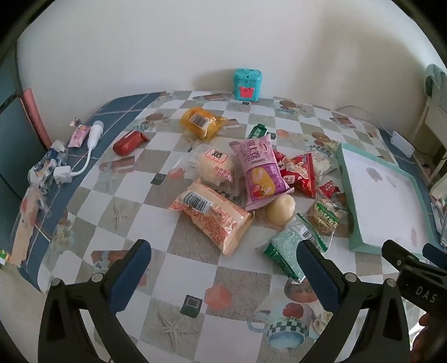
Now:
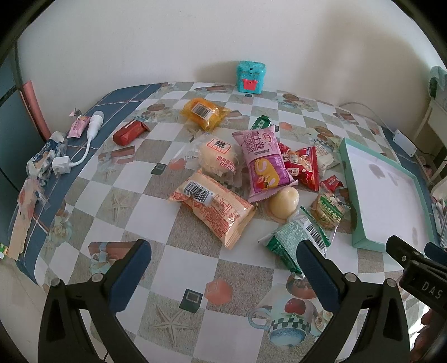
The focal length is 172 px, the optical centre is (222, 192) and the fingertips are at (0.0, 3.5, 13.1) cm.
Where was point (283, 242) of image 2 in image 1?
[280, 249]
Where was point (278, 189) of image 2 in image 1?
[275, 197]
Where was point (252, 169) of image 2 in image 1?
[249, 178]
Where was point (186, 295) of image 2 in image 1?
[186, 300]
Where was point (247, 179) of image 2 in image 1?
[244, 188]
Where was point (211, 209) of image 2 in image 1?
[209, 218]
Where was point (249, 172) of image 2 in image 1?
[246, 181]
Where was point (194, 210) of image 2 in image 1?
[193, 219]
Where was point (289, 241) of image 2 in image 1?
[286, 247]
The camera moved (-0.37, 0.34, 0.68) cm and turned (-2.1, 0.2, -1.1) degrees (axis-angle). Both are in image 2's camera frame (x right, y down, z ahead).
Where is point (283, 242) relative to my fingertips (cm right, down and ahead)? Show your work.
Same point in image 1: (280, 249)
Lens distortion: small
Without the rotation = (280, 249) rotated by (2.1, -0.2, 1.1) degrees = (278, 243)
Shift in x = 278 - 283 = -5 px, too small to triangulate
Depth by eye ≈ 16.9 cm
Right of the camera ≈ 6.5 cm
Down from the camera ≈ 5.4 cm
Offset = (right, down, depth) - fingertips = (6.5, 5.4, 16.9) - (0.0, 3.5, 13.1) = (6.5, 1.9, 3.8) cm
Between the fingers? no
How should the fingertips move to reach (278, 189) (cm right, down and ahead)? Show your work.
Same point in image 1: (275, 197)
Lens distortion: small
Without the rotation = (275, 197) rotated by (2.1, -0.2, 1.1) degrees = (274, 192)
Shift in x = 274 - 278 = -4 px, too small to triangulate
Depth by eye ≈ 20.4 cm
Right of the camera ≈ 6.9 cm
Down from the camera ≈ -0.3 cm
Offset = (right, down, depth) - fingertips = (6.9, -0.3, 20.4) - (0.0, 3.5, 13.1) = (6.9, -3.8, 7.3) cm
Between the fingers? no
